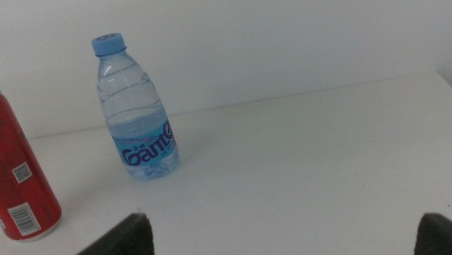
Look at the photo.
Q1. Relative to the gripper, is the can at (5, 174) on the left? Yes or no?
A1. Yes

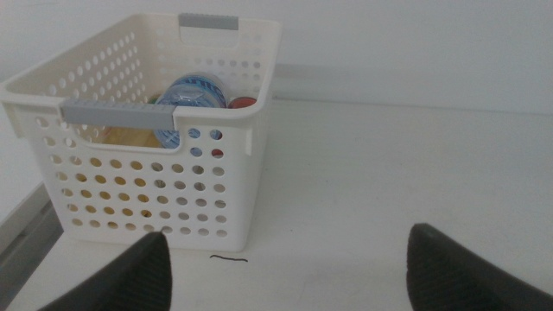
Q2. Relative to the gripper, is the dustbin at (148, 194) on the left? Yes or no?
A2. Yes

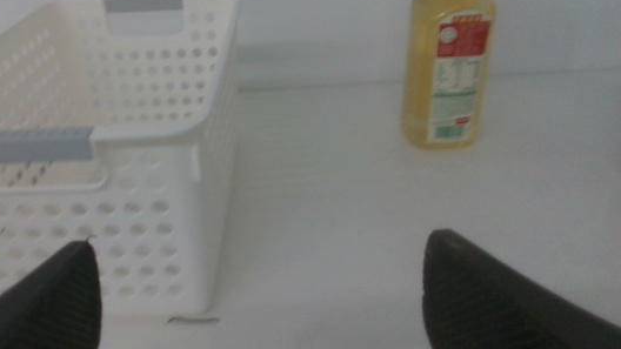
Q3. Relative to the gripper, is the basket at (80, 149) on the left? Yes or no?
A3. Yes

